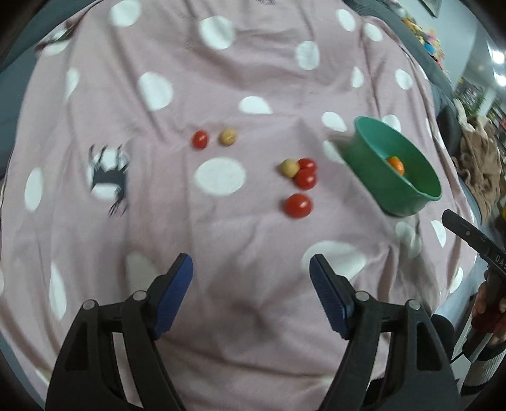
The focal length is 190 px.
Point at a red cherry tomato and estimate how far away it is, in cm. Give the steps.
Location: (298, 205)
Opposite edges: (284, 213), (311, 199)
Span in pixels = √((311 - 284)² + (213 - 199)²) = 30 px
Real span ≈ 3.5 cm
Distance = focal length · real span / span in pixels = 190 · 3.5 / 30 = 22.2 cm
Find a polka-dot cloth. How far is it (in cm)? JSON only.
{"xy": [221, 79], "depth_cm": 30.3}
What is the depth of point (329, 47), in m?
0.308
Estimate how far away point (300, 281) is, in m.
0.163
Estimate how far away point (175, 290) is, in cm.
8.3
